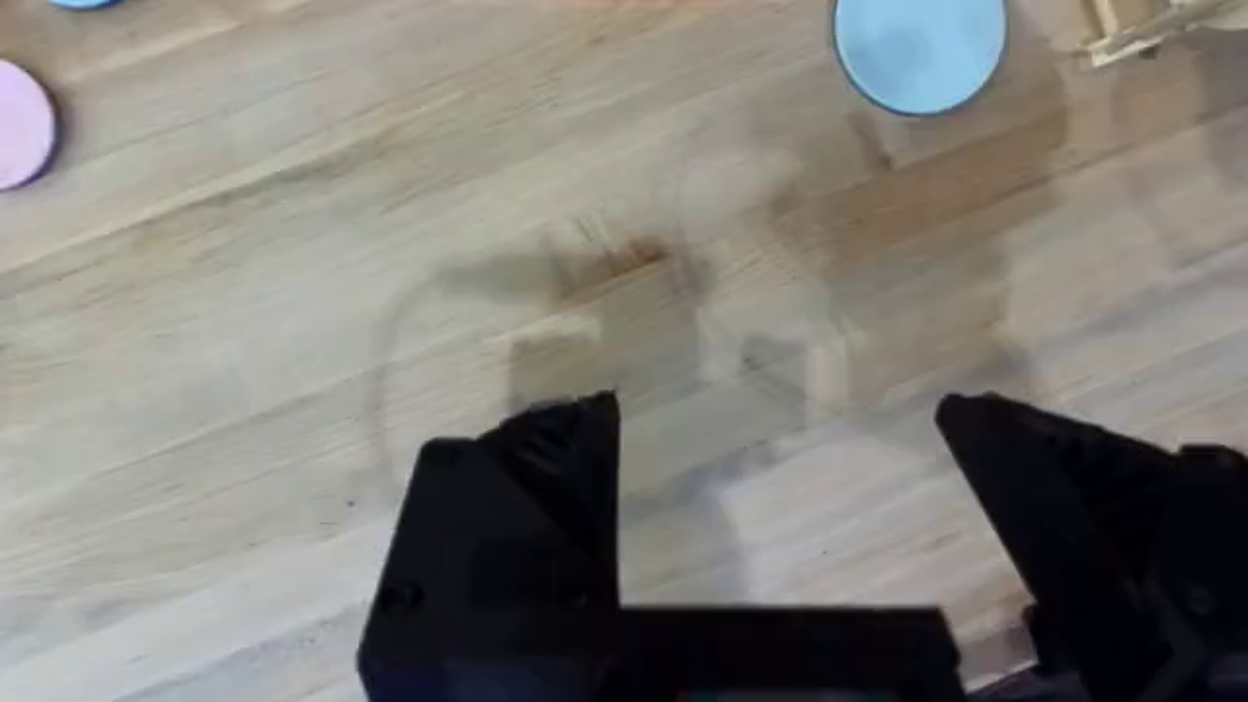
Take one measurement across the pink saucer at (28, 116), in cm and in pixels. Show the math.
Physical size ~ 6.5 cm
Opposite edges: (28, 75), (28, 182)
Apparent size = 182 - 75 = 107 px
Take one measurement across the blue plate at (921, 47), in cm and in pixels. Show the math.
Physical size ~ 10.9 cm
Opposite edges: (839, 57), (1001, 57)
Apparent size = 1001 - 839 = 162 px
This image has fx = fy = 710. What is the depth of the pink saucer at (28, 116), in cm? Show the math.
Distance from the camera = focal length * physical size / apparent size = 710 * 6.5 / 107 = 43.1 cm
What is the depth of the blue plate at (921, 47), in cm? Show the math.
Distance from the camera = focal length * physical size / apparent size = 710 * 10.9 / 162 = 47.8 cm
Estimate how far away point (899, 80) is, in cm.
46.9
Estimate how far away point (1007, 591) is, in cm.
49.4
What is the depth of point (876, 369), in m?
0.482
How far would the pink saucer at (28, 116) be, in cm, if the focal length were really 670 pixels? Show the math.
Distance from the camera = focal length * physical size / apparent size = 670 * 6.5 / 107 = 40.7 cm
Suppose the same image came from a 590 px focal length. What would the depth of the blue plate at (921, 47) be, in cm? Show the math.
Distance from the camera = focal length * physical size / apparent size = 590 * 10.9 / 162 = 39.7 cm
